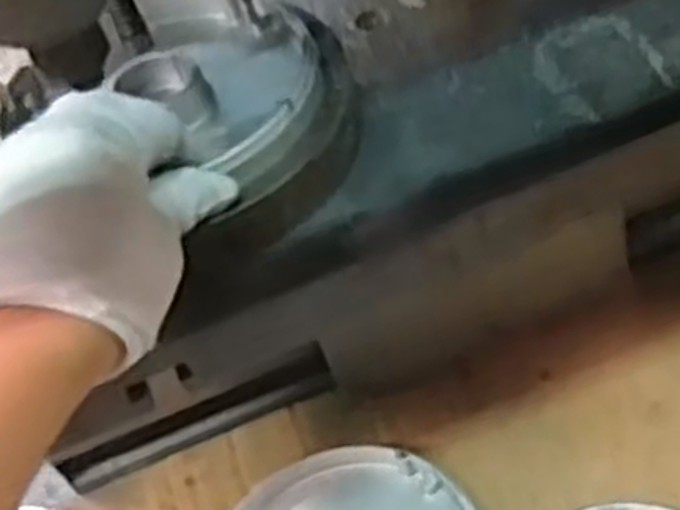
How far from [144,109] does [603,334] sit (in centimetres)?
31.2

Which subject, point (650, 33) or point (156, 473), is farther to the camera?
point (156, 473)

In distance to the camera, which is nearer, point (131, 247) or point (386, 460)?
point (131, 247)

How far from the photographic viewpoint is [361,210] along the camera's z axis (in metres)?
0.458

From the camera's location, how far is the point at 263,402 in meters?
0.616

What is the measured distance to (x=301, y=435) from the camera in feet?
1.975

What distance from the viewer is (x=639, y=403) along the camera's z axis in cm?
55.2

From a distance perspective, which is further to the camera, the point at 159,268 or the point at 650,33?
the point at 650,33

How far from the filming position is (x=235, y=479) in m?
0.593

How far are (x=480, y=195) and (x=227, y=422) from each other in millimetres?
239

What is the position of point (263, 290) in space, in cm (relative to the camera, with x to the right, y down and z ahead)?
(-3.1, 1.5, 45.0)

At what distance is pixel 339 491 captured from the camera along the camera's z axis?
562 millimetres

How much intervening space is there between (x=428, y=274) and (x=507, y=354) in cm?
17.0

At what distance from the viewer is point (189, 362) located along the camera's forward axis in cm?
45.2

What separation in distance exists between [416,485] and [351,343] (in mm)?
83

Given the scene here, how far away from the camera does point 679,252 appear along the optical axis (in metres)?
0.645

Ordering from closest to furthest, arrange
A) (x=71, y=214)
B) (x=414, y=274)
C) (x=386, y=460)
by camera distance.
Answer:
1. (x=71, y=214)
2. (x=414, y=274)
3. (x=386, y=460)

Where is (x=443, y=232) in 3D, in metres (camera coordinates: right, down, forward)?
(0.045, -0.010, 0.450)

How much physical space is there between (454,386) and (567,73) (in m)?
0.197

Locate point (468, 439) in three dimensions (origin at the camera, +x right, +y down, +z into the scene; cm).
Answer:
(7.0, 10.2, 56.4)

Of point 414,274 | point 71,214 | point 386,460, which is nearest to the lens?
point 71,214

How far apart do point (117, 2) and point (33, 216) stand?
13.1cm

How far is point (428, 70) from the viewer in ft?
1.680
